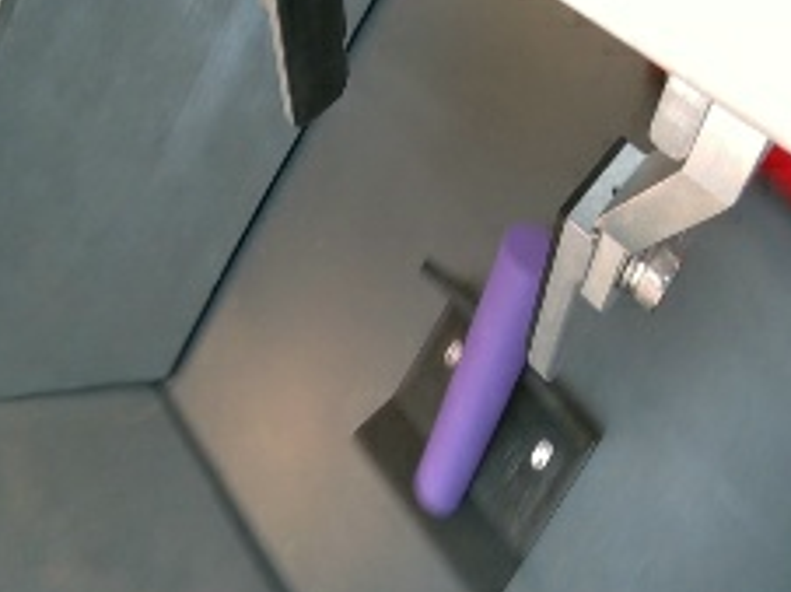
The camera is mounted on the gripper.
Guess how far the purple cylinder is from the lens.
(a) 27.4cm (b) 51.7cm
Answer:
(a)
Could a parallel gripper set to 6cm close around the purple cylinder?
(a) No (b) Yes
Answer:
(b)
